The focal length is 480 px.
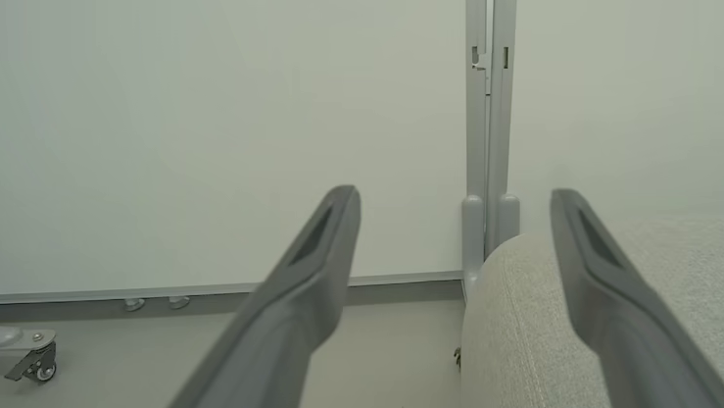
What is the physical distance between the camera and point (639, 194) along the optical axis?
81.0 cm

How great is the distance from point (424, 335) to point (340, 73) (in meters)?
0.48

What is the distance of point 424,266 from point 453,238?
0.255 ft

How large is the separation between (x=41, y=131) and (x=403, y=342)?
70.0 centimetres

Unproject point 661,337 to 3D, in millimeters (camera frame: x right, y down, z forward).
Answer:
(45, 20, 67)

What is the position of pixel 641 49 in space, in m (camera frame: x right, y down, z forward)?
(0.453, -0.250, 0.704)

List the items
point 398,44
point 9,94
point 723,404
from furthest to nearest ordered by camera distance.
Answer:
point 9,94
point 398,44
point 723,404

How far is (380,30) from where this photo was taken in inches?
29.16

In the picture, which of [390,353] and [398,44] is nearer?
[398,44]

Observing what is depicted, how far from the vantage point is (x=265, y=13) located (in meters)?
0.74

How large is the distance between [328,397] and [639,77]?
719 millimetres

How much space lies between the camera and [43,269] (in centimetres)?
96.8

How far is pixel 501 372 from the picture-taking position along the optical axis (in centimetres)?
38.9

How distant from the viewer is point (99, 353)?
37.09 inches

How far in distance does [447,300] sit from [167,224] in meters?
0.54

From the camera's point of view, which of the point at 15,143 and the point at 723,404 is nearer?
the point at 723,404

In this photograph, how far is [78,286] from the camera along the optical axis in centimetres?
98.0

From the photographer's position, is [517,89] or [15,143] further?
[15,143]

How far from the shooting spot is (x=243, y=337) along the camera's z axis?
0.08m

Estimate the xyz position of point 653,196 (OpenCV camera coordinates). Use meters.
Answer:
(0.532, -0.010, 0.809)

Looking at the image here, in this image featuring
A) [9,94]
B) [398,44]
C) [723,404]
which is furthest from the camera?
[9,94]

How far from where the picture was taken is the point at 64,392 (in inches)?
34.19

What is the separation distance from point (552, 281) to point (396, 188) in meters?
0.45
